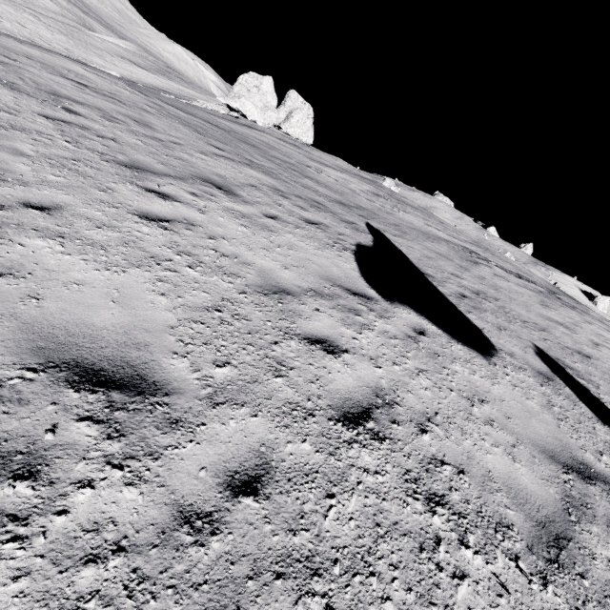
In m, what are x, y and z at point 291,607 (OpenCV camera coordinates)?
(-0.08, 1.77, 1.79)

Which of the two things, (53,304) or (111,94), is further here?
(111,94)

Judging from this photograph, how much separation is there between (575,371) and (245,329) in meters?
8.26

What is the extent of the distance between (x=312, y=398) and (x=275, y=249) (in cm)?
335

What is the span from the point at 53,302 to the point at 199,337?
4.29 ft

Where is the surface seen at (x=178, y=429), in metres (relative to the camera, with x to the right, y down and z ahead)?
(-0.97, 0.95, 2.34)

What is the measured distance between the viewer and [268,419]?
8.96 feet

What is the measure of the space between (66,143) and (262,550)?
7130mm

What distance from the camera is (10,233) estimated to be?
10.6ft

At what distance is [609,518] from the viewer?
3.59 metres

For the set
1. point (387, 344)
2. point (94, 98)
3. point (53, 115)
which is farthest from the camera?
point (94, 98)

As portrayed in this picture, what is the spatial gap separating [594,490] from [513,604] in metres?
2.68

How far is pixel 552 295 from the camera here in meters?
15.5

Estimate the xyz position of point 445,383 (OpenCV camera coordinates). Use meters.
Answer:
(2.05, 1.15, 4.46)

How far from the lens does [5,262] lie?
291cm

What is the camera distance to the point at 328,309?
4.76 meters

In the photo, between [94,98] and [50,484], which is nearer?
[50,484]

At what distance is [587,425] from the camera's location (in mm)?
5285

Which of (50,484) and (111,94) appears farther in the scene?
(111,94)

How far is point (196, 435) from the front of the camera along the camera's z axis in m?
2.36

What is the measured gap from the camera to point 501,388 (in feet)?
16.6

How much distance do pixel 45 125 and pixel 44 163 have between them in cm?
199

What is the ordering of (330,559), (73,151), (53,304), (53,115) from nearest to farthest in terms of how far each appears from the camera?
(330,559) → (53,304) → (73,151) → (53,115)
